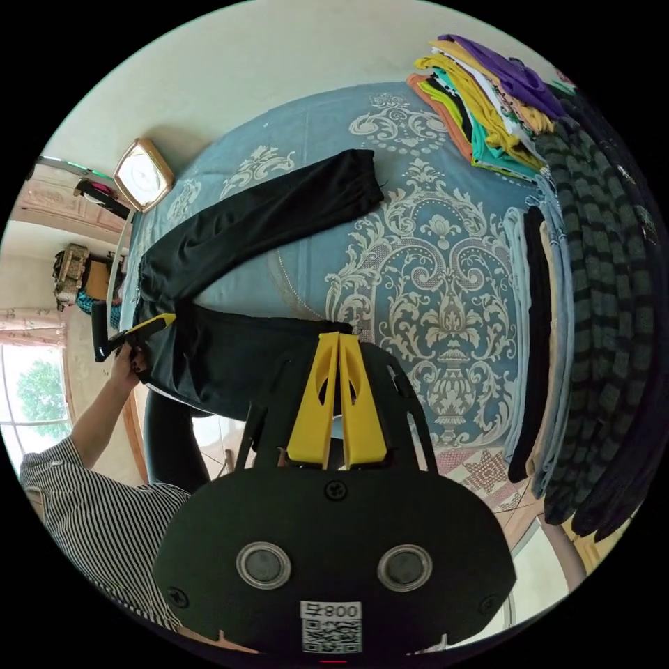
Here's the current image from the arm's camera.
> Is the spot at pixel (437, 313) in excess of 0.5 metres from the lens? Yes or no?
no
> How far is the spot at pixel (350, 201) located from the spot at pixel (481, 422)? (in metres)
0.36
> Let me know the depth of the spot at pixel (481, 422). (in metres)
0.20
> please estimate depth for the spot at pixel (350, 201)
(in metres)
0.25
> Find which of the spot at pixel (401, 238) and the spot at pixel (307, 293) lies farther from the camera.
spot at pixel (307, 293)
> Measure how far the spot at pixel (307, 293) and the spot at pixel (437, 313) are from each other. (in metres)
0.18
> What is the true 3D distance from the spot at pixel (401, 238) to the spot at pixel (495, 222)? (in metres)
0.15
